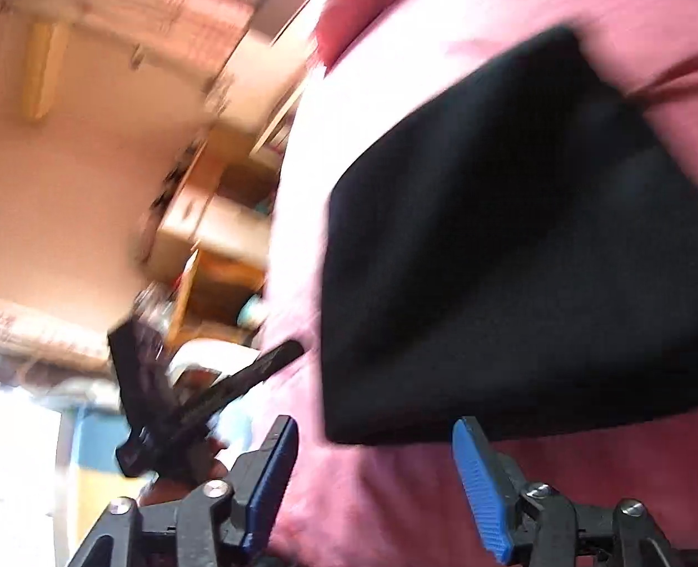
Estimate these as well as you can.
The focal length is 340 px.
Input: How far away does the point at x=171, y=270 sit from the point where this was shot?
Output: 164.9cm
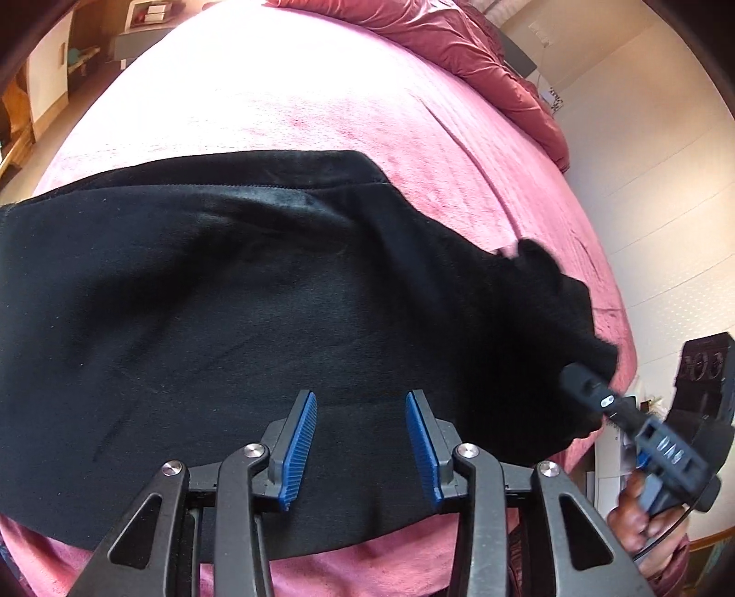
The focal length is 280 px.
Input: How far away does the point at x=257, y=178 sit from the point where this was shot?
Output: 16.4cm
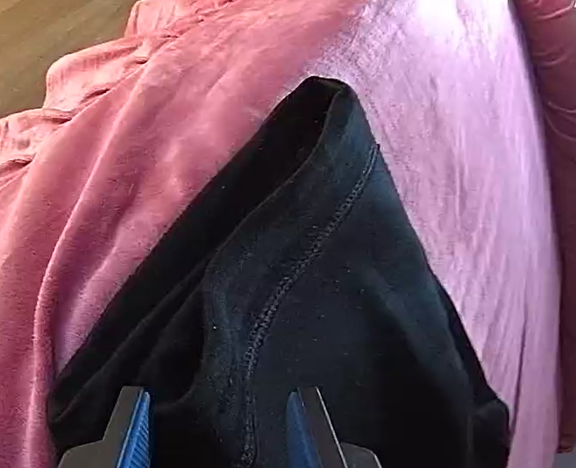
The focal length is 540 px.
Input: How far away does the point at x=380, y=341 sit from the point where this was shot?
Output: 23.5cm
